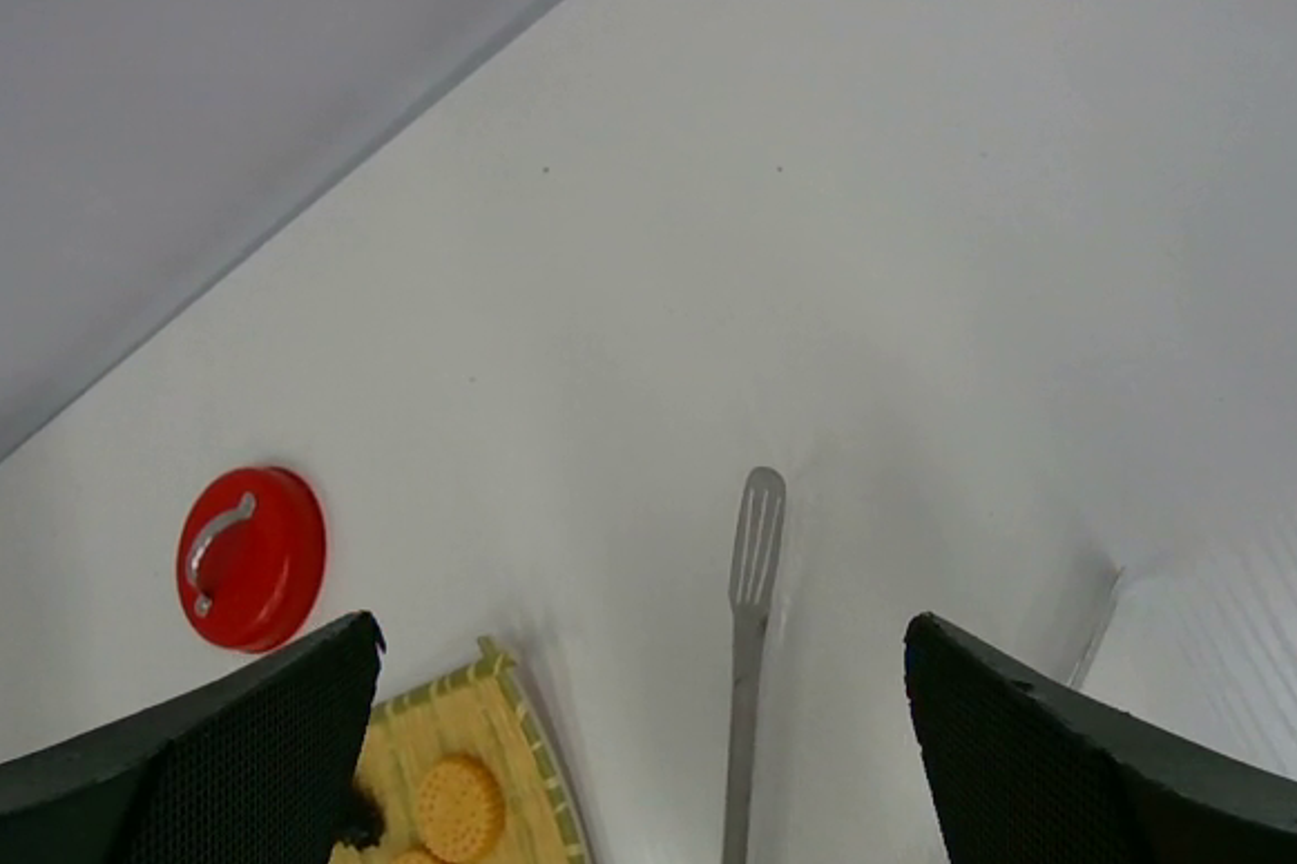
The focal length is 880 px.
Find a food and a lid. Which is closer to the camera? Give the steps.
Food: pixel (460, 798), depth ≈ 39.9 cm
Lid: pixel (251, 541), depth ≈ 48.7 cm
Comparison: 39.9 < 48.7
Closer: food
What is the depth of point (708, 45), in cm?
41.7
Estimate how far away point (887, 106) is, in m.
0.368
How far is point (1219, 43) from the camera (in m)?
0.310
